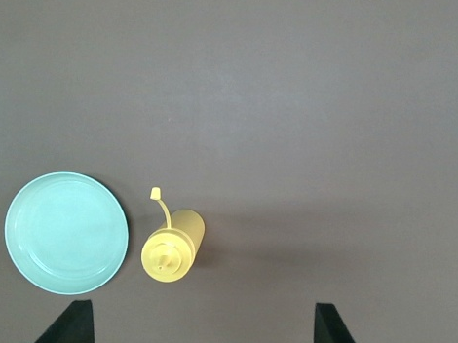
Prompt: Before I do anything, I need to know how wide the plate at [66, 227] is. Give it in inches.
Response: I'd put it at 7.8 inches.

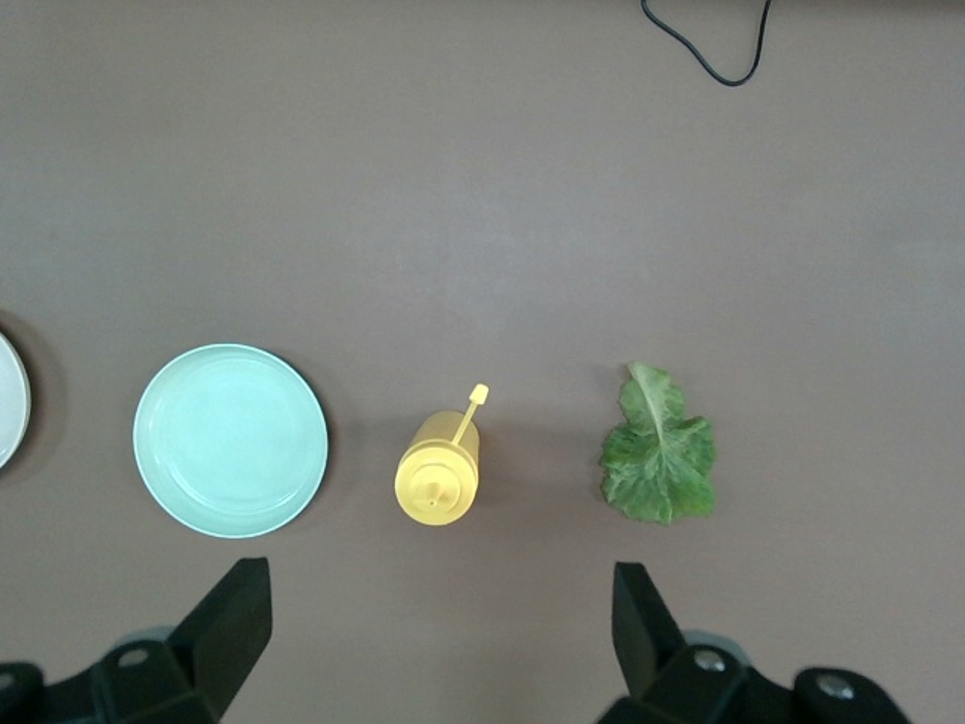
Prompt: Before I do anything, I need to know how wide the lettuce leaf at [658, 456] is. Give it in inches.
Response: I'd put it at 4.2 inches.

